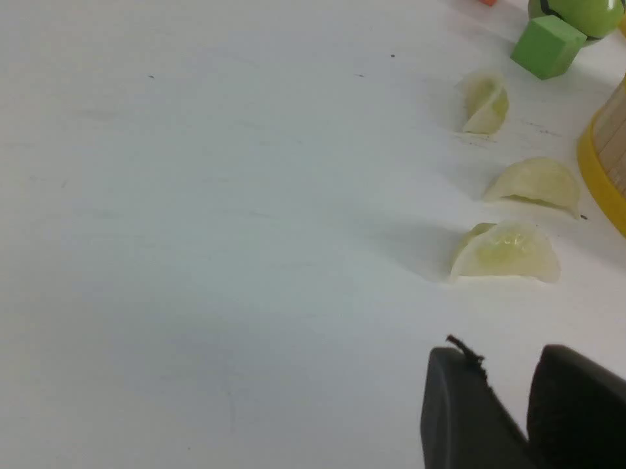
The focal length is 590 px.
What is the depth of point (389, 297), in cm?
26.7
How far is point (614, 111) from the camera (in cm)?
38.1
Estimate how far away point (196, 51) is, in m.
0.372
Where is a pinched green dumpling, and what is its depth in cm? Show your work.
Position in the image: (506, 248)
Edges: (505, 275), (506, 221)
Size in the image = sqrt((506 - 505)^2 + (275 - 221)^2) = 54 px
Real size ≈ 2.9 cm
Depth = focal length * real size / size in the image = 590 * 2.9 / 54 = 31.7 cm
